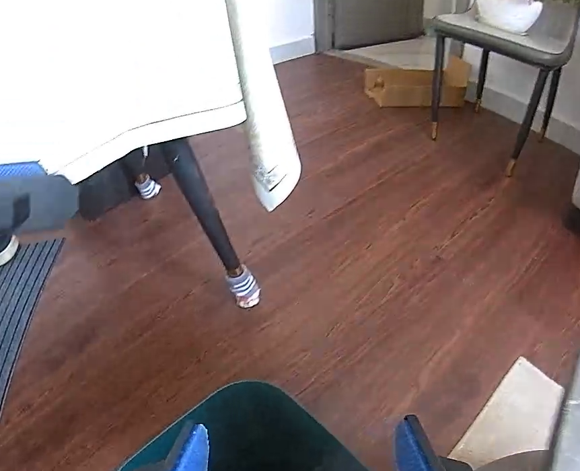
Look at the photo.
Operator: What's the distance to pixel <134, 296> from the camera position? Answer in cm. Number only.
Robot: 88.3
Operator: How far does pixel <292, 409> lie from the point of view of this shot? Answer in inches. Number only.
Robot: 15.4
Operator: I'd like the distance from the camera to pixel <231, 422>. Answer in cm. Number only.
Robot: 43.2
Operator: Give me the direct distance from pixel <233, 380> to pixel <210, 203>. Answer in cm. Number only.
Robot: 31.8
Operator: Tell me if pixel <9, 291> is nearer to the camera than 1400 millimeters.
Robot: yes
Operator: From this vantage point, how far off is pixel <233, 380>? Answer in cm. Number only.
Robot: 71.1
